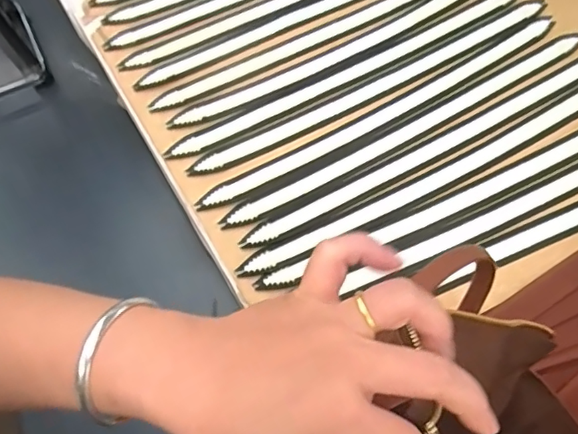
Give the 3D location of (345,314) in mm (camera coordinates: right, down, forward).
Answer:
(25, 42, 229)

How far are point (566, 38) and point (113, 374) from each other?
2.518ft

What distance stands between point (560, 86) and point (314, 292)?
0.631 m

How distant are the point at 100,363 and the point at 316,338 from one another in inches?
3.69

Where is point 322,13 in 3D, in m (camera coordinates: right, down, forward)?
(0.051, -0.300, 0.812)

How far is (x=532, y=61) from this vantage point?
2.436 ft

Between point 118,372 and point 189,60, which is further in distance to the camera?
point 189,60

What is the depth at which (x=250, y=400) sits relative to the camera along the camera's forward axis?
0.210 meters

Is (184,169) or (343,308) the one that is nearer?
(343,308)

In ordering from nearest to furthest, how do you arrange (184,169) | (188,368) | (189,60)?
(188,368), (184,169), (189,60)

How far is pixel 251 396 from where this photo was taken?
8.30 inches

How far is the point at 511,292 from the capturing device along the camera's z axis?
59.3 cm

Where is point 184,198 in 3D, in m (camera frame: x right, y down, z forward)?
(-0.127, -0.022, 0.676)

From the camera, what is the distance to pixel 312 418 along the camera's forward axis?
204mm

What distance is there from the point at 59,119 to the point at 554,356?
1643mm

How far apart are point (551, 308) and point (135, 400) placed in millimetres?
487

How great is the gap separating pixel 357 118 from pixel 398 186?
0.117 m

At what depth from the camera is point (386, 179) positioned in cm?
67.4

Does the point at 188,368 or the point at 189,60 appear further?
the point at 189,60

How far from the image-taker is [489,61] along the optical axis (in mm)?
752

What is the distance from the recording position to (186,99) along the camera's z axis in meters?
0.747

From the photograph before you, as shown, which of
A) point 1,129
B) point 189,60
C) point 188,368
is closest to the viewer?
point 188,368

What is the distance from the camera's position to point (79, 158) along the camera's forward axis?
1836 millimetres
